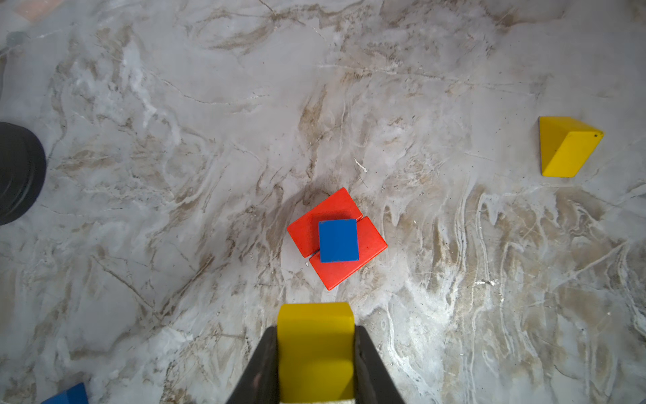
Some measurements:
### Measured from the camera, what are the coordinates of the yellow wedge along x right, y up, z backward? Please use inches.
(8.9, 2.2, -8.2)

